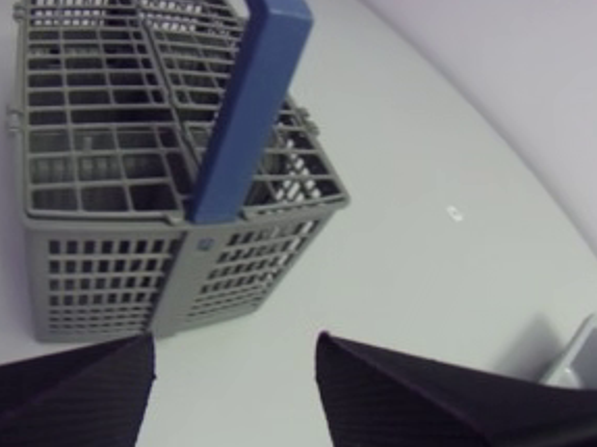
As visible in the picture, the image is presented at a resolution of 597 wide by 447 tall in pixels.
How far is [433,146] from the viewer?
0.56m

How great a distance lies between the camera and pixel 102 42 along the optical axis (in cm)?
23.2

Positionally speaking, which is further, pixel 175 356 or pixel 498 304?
pixel 498 304

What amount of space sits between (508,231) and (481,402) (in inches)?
19.74

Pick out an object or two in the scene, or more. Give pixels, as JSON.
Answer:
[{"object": "basket", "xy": [148, 142]}]

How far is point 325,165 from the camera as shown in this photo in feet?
0.76

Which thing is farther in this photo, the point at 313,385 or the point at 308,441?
the point at 313,385

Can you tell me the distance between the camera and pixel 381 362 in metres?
0.09

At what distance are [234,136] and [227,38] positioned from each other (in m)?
0.15

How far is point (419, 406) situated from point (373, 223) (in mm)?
353

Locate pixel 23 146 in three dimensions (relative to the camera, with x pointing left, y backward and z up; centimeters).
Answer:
(11.1, -16.8, 3.2)

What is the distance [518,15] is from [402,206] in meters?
0.42

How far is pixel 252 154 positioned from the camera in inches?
6.36

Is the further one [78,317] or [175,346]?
[175,346]

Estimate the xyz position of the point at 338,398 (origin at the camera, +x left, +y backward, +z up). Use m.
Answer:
(-0.010, -0.106, -0.041)

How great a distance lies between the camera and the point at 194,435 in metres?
0.24

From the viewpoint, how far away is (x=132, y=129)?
19.8cm

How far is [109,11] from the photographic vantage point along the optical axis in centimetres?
25.4
